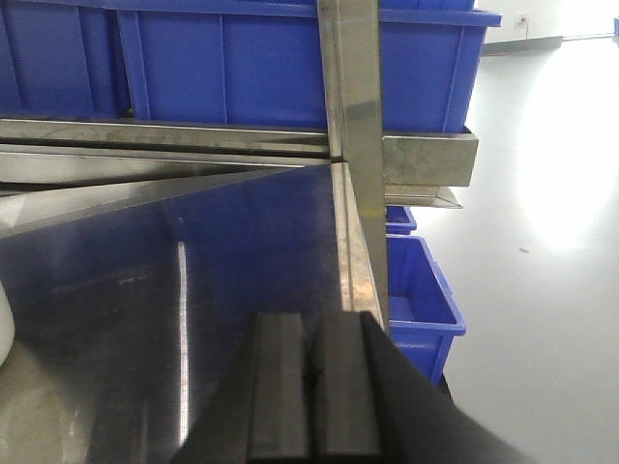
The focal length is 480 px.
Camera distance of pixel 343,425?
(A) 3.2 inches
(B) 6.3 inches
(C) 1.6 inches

A

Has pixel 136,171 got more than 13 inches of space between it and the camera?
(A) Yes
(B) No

A

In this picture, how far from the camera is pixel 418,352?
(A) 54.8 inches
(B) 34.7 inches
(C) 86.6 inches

B

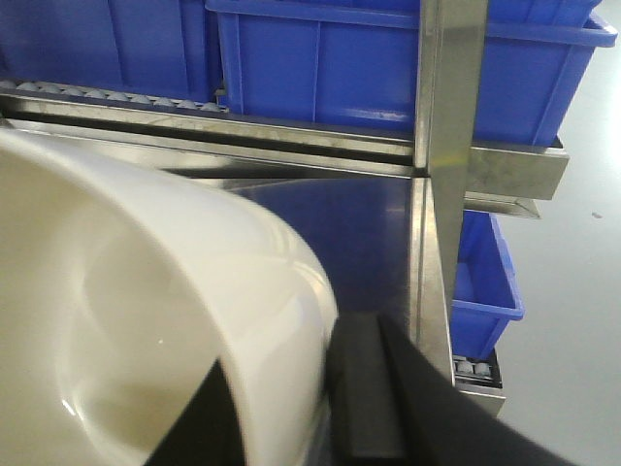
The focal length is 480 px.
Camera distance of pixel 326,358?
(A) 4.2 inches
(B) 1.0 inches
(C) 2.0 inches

A

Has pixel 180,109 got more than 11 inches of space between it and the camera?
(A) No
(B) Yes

B

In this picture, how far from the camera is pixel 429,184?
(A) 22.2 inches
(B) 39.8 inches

A

